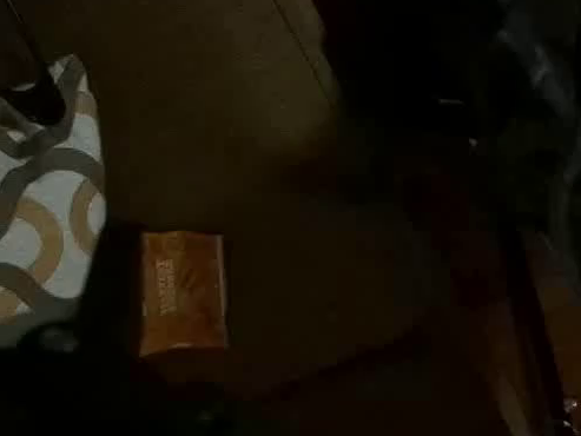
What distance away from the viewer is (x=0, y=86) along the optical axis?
873 millimetres

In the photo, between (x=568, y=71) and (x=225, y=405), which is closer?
(x=225, y=405)

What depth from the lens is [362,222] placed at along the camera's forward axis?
880 mm

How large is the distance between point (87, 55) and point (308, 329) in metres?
0.358

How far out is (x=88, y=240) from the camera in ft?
2.653

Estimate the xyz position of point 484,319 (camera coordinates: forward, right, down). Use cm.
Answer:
(111.5, 24.0, 12.6)

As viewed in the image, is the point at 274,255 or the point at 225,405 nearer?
the point at 225,405

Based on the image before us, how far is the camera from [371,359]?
931mm

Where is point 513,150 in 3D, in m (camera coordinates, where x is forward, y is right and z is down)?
(0.709, 0.176, -0.055)

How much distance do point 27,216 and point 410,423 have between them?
18.28 inches

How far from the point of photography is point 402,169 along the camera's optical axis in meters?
1.059

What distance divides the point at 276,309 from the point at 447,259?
29.5cm

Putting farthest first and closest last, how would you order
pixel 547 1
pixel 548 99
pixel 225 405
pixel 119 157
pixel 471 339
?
1. pixel 471 339
2. pixel 119 157
3. pixel 547 1
4. pixel 548 99
5. pixel 225 405

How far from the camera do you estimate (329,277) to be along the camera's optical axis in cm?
88.5

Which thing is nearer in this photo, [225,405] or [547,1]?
[225,405]

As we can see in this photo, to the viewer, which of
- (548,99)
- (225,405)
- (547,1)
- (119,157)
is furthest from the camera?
(119,157)

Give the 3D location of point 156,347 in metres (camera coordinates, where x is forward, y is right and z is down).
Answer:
(0.897, -0.140, 0.134)

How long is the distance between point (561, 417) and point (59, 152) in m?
0.511

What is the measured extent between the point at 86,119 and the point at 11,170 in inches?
3.43

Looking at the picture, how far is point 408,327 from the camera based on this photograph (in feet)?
2.984

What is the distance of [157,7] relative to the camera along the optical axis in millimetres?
814

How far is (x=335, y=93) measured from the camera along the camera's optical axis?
2.805ft

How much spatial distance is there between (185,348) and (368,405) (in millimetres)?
207
